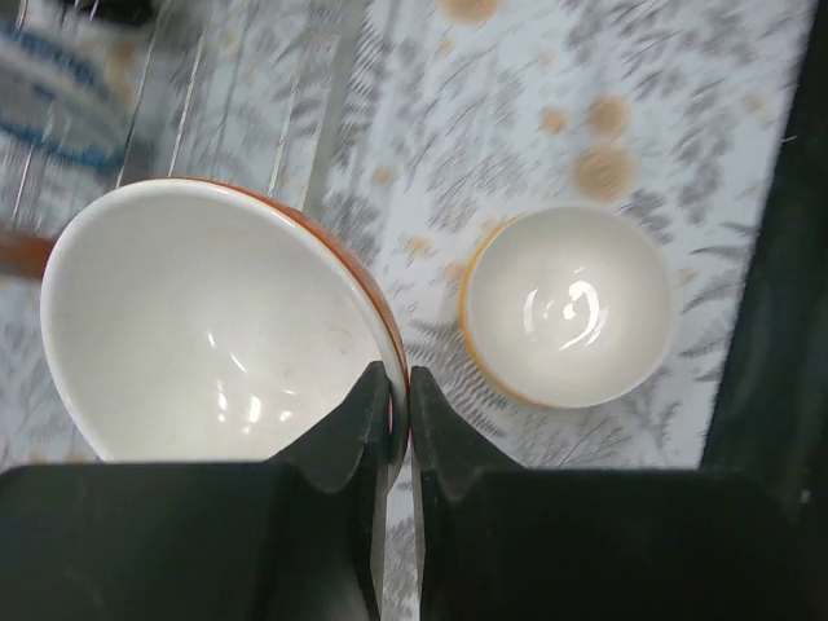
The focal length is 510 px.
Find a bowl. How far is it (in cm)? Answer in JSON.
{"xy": [571, 311], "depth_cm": 35.9}
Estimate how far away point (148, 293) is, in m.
0.157
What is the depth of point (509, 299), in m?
0.345
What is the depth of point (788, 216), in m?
0.344
